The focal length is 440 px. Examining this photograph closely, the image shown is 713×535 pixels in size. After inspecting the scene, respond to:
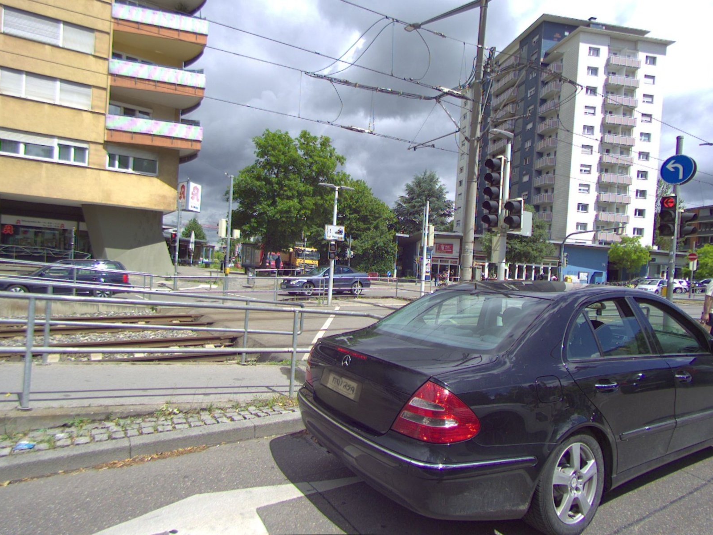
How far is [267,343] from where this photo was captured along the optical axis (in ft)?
25.8

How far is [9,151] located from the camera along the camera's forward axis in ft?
67.0

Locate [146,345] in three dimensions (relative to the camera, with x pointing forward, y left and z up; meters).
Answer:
(7.93, 3.90, -1.38)

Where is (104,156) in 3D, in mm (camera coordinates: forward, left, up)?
(22454, 13285, 5596)

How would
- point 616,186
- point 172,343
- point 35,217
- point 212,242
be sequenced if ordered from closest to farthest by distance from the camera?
point 172,343
point 35,217
point 212,242
point 616,186

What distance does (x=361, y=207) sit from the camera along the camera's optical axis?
6440cm

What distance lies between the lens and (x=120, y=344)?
25.4 feet

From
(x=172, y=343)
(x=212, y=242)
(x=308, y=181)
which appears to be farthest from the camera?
(x=212, y=242)

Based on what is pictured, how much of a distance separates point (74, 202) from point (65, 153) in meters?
3.56

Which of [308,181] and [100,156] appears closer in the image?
[100,156]

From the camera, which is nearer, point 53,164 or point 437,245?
point 53,164

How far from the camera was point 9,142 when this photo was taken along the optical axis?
67.8 ft

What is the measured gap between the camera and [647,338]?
3.34 m

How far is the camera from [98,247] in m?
23.5

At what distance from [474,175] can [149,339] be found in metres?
10.4

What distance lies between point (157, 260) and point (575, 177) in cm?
6225

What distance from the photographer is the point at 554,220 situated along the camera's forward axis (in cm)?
6871

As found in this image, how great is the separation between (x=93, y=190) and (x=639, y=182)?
7384cm

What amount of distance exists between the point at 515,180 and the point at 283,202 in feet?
191

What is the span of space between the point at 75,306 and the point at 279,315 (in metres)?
5.55

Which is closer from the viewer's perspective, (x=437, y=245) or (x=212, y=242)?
(x=212, y=242)

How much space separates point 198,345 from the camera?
8.35 metres

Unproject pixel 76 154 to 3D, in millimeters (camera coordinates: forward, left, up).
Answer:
(21987, 14516, 5613)
